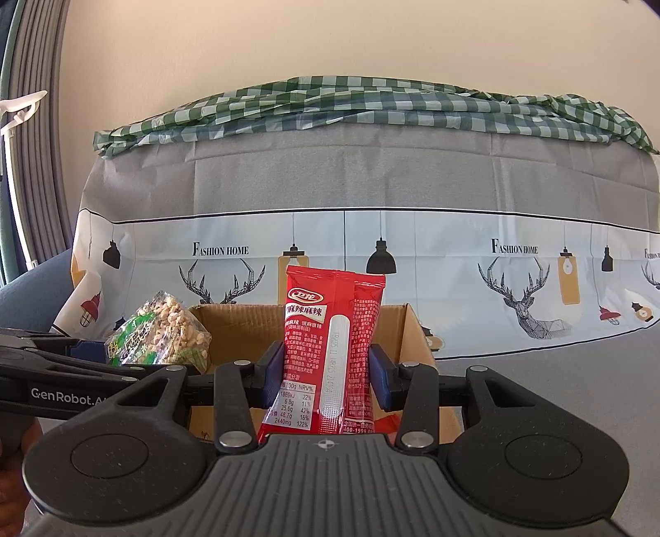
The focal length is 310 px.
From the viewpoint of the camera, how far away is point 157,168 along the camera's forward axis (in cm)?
58.5

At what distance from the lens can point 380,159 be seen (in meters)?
0.564

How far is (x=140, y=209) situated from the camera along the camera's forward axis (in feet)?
1.955

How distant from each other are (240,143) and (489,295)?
0.595 metres

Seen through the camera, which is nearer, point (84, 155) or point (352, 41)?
point (352, 41)

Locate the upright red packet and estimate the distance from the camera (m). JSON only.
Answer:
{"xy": [334, 326], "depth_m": 0.150}

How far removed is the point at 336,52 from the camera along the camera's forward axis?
636 mm

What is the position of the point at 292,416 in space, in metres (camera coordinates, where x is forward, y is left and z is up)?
(0.124, 0.015, -0.060)

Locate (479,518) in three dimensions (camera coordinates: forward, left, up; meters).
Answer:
(0.034, -0.025, -0.039)

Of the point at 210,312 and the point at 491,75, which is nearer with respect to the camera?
the point at 210,312

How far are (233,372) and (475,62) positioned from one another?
0.907 m

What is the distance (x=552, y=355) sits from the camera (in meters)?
0.418

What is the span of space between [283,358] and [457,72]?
840 millimetres

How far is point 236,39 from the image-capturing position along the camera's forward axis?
625 mm

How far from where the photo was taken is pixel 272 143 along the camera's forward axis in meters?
0.572

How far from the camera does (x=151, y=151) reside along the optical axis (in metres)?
0.578

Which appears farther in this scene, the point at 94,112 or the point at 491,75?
the point at 94,112

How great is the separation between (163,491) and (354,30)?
89.1cm
